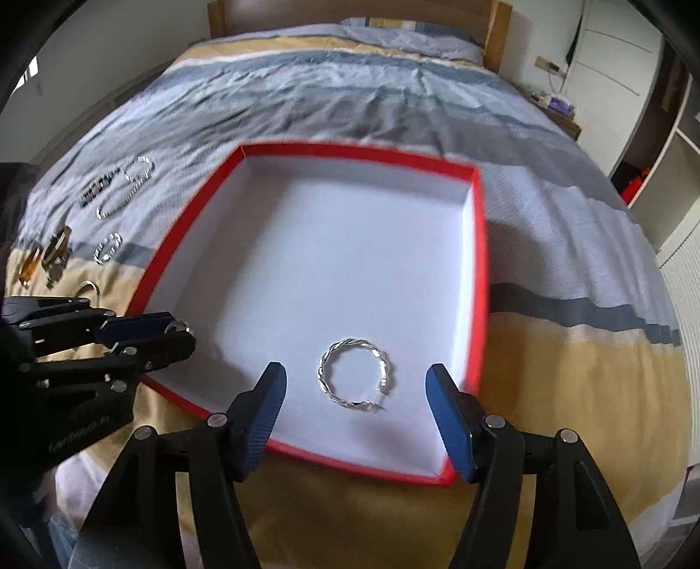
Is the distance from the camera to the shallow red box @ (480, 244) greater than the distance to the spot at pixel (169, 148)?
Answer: no
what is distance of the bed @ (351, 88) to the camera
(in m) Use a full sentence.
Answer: The z-distance from the camera to the bed @ (351, 88) is 0.394 m.
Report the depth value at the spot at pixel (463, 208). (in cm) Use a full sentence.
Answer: The estimated depth of the spot at pixel (463, 208) from the camera is 20.2 cm.
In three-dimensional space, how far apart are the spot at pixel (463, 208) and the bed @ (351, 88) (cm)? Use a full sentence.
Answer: Going straight from the spot at pixel (463, 208) to the bed @ (351, 88) covers 38.6 cm.
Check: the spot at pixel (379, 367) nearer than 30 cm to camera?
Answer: yes
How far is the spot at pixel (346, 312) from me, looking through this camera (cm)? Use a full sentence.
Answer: Looking through the camera, the spot at pixel (346, 312) is about 16.7 cm away.
